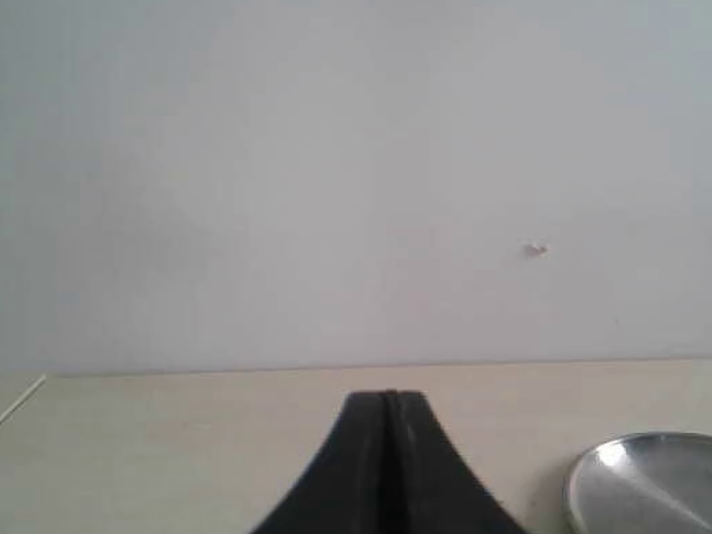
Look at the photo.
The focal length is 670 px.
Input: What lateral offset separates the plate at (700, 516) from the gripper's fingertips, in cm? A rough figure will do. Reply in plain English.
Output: Compared with the fingertips, the plate at (700, 516) sits off to the side by 21 cm to the right.
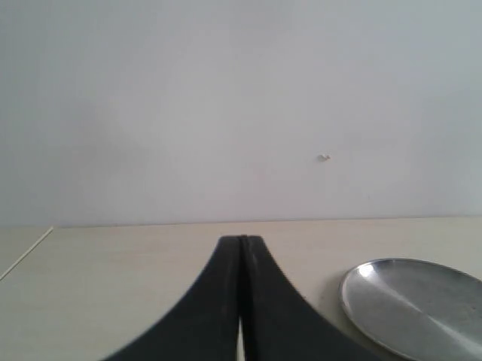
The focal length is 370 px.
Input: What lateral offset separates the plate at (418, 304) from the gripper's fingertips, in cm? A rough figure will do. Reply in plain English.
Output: Compared with the fingertips, the plate at (418, 304) sits off to the side by 22 cm to the right.
